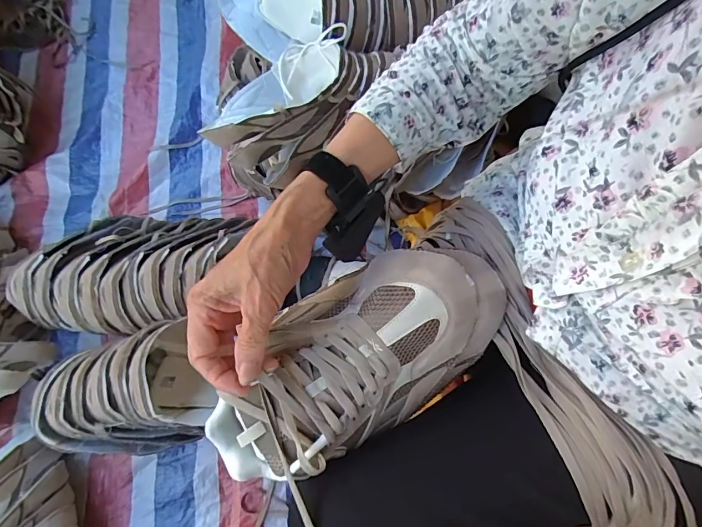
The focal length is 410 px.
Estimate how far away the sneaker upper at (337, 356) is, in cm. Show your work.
Edges: (223, 460), (491, 268)
True size ~ 28.5 cm
Size in the image = sqrt((491 - 223)**2 + (460 - 268)**2) = 330 px
Depth = focal length * true size / size in the image = 410 * 28.5 / 330 = 35.4 cm
